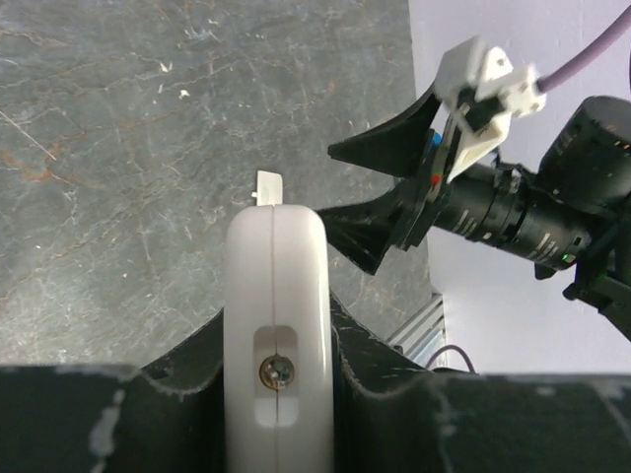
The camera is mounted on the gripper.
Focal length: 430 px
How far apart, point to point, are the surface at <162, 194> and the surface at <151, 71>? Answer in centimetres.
About 9.5 cm

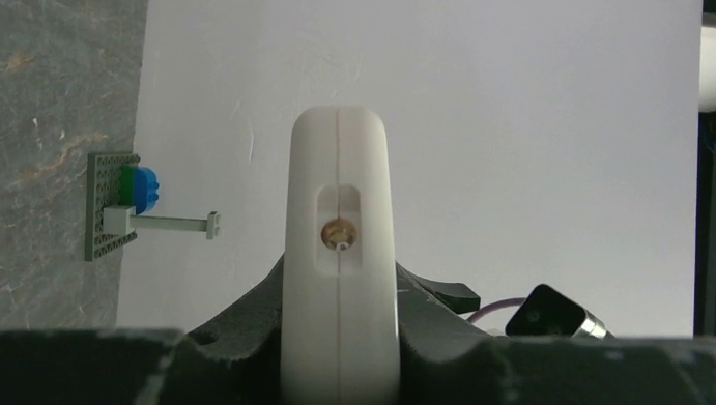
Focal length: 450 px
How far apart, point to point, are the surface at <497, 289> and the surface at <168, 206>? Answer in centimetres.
About 54.0 cm

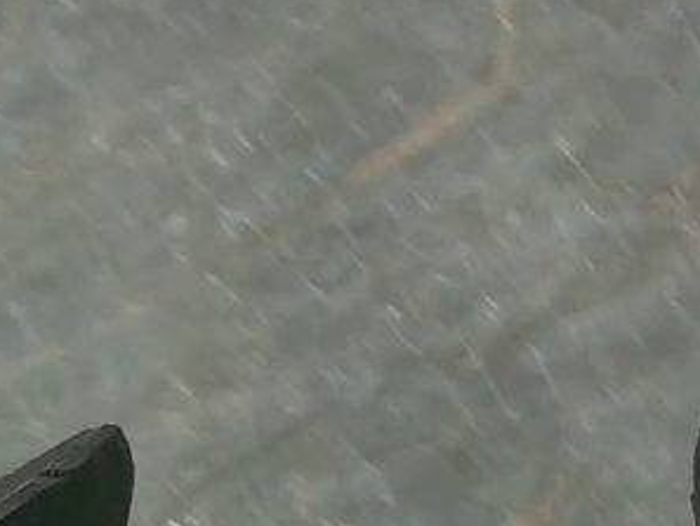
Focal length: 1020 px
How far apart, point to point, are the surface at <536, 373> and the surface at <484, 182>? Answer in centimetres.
About 8.7 cm

